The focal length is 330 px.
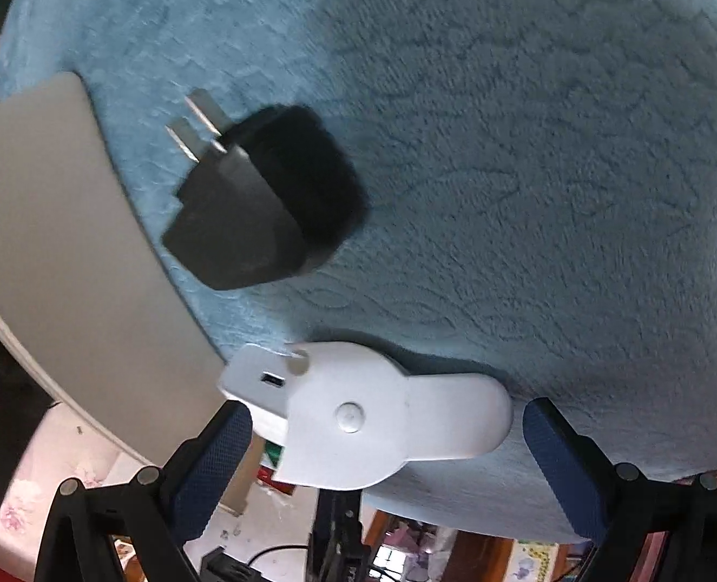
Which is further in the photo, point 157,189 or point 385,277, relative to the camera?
point 157,189

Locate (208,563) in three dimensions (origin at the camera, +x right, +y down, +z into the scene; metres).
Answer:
(-0.144, 0.240, 0.202)

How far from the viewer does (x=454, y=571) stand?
177.5cm

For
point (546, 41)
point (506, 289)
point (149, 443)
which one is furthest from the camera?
point (149, 443)

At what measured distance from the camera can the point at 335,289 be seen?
117mm

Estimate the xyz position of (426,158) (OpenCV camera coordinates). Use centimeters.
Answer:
(1.5, -3.0, 7.1)

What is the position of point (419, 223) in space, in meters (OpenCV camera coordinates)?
(0.016, -0.018, 0.085)

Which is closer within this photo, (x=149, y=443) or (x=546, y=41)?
(x=546, y=41)

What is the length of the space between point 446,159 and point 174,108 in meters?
0.095

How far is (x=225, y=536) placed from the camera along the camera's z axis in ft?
5.804

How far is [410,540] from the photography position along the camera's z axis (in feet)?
7.810

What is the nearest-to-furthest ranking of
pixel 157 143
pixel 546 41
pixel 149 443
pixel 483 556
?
pixel 546 41 → pixel 157 143 → pixel 149 443 → pixel 483 556

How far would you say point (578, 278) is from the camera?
7.2cm

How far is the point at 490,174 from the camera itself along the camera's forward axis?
0.218 ft

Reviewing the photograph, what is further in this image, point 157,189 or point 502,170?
point 157,189

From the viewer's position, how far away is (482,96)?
0.181ft

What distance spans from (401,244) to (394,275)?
1.2 centimetres

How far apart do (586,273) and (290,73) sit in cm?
9.0

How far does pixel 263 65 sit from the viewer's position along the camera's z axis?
7.0cm

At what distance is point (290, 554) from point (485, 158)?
7.865 ft

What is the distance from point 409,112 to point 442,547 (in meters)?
3.279

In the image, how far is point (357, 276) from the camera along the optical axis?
0.354 feet
